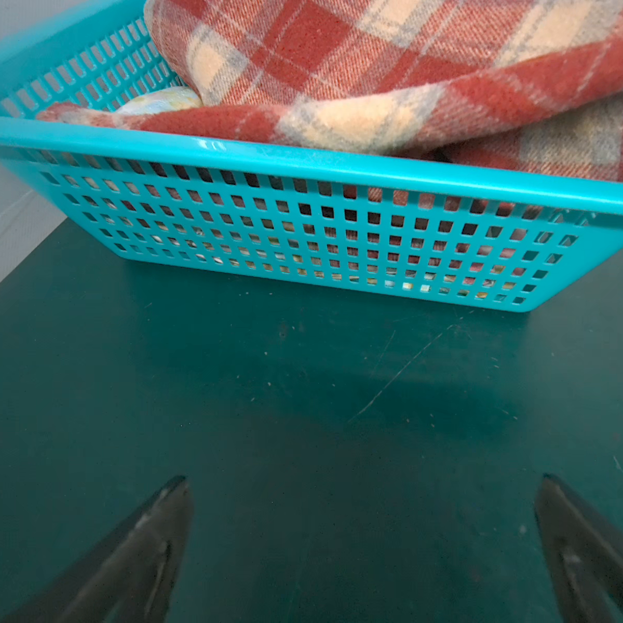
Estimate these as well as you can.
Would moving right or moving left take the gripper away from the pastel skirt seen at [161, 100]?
right
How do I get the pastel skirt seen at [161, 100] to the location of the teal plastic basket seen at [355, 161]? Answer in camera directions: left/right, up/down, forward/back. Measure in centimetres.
13.8 cm right, then 8.5 cm down, then 11.9 cm back
